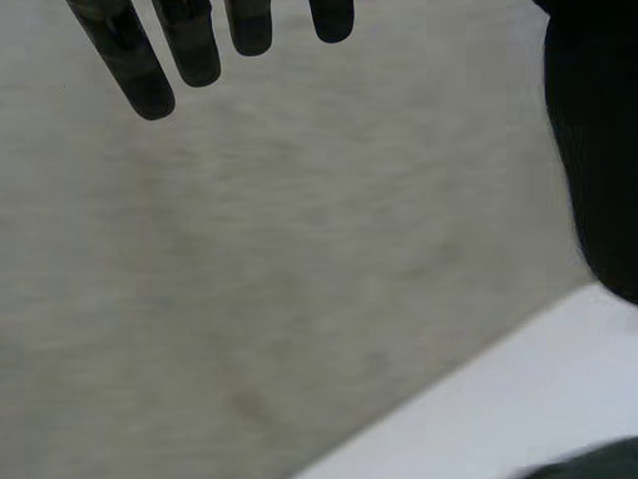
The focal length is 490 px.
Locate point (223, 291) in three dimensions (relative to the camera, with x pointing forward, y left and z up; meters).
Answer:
(0.619, 0.117, -0.064)

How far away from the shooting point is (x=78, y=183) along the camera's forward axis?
1.897ft

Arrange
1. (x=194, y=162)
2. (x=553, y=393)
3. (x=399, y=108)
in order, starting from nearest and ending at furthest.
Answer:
(x=553, y=393), (x=194, y=162), (x=399, y=108)

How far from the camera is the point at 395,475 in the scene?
1.670 ft

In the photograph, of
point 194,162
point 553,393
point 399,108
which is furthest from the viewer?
point 399,108

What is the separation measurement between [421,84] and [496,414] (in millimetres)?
513

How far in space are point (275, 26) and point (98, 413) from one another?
0.547 m

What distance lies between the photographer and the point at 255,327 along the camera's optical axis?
0.626 m

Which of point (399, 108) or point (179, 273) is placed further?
point (399, 108)

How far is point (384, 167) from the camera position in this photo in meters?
0.735

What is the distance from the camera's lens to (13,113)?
565 mm

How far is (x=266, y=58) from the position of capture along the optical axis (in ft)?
2.268

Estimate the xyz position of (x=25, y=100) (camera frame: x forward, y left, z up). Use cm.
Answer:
(57.1, 33.2, 15.8)

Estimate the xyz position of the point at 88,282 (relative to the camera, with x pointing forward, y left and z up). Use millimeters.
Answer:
(566, 258, -48)

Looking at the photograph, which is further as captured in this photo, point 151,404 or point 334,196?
point 334,196

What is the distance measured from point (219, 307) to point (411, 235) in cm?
30.0

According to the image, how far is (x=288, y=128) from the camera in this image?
68.7 centimetres

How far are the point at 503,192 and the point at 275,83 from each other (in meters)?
0.417

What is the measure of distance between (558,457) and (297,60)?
1.922 feet

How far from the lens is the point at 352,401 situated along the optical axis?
2.157 ft

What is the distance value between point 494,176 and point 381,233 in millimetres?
248

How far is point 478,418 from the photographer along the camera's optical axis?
55.1 cm

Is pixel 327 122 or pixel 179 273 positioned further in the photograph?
pixel 327 122
